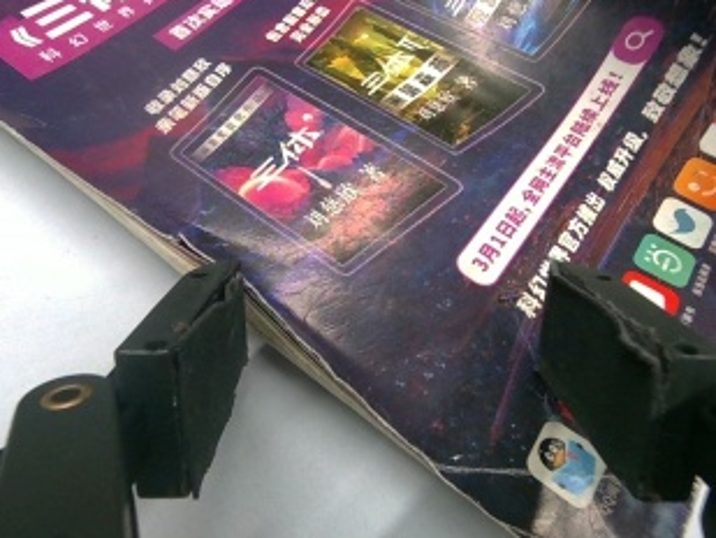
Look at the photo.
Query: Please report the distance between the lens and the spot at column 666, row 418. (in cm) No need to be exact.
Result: The spot at column 666, row 418 has a depth from the camera of 6 cm.
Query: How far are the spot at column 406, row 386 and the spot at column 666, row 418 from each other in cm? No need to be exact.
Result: The estimated distance from the spot at column 666, row 418 to the spot at column 406, row 386 is 4 cm.
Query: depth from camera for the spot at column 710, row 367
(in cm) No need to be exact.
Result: The camera sees the spot at column 710, row 367 at a depth of 6 cm.
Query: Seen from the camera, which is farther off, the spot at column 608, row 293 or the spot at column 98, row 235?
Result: Ranking the spot at column 608, row 293 and the spot at column 98, row 235 by depth, the farther comes out as the spot at column 98, row 235.
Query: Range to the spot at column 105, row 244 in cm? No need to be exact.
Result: In camera coordinates, the spot at column 105, row 244 has a depth of 11 cm.
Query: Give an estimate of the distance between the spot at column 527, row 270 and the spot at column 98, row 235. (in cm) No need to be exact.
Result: Between the spot at column 527, row 270 and the spot at column 98, row 235, the distance is 10 cm.
